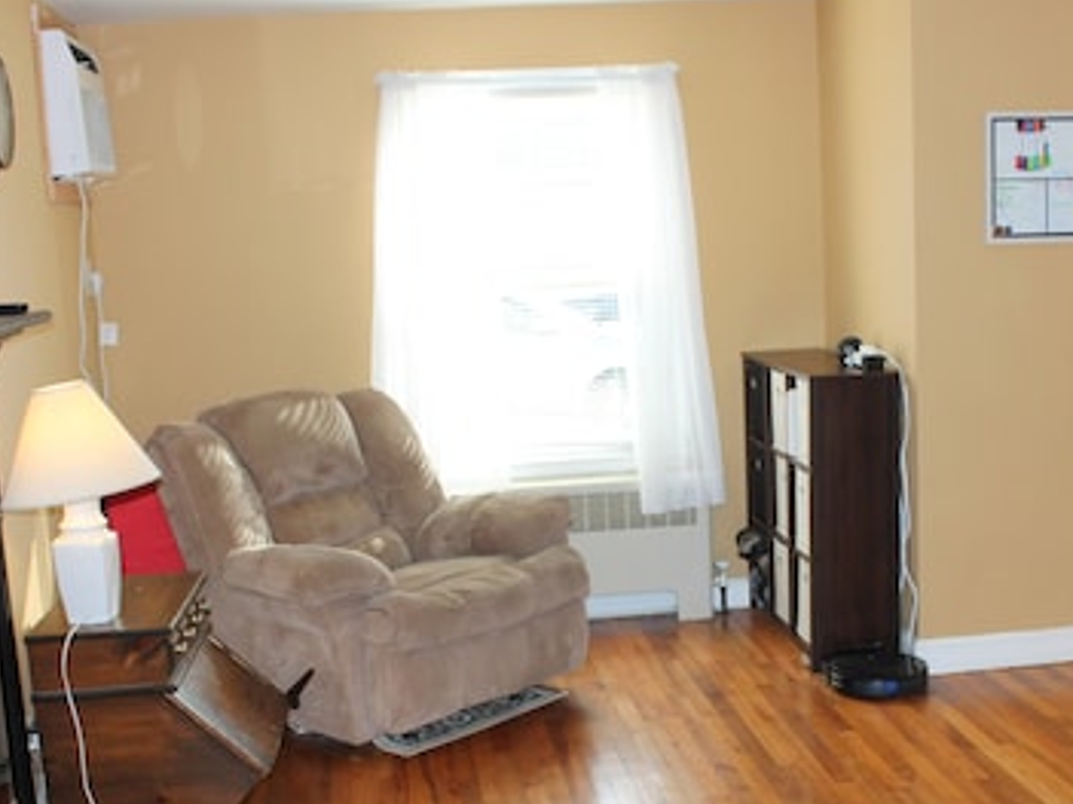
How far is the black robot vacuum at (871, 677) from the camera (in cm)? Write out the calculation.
Edge pixels: (826, 677), (929, 677)
Real size ~ 31.8 cm
Size in pixels = 929 - 826 = 103 px
Focal length ~ 1600 px
Depth = focal length * real size / size in pixels = 1600 * 31.8 / 103 = 494.0 cm
